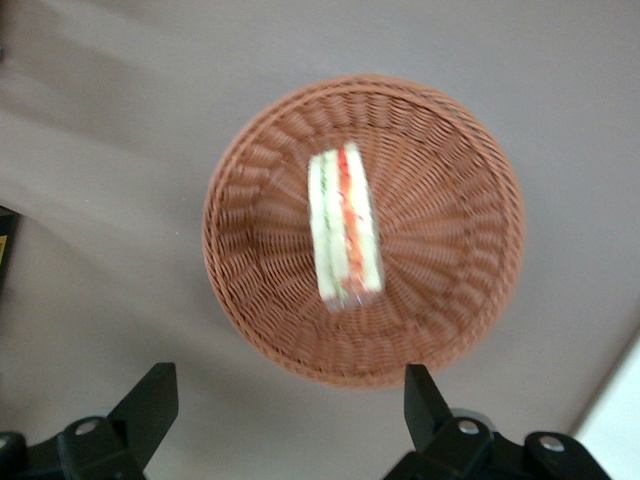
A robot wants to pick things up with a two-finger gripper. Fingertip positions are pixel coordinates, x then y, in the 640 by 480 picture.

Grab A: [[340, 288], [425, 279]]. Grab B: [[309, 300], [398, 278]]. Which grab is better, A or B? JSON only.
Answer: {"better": "B", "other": "finger_hits_object"}

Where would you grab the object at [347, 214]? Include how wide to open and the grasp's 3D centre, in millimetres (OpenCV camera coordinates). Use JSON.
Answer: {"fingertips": [[303, 253], [389, 243]], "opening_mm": 68, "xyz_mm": [18, 3, 308]}

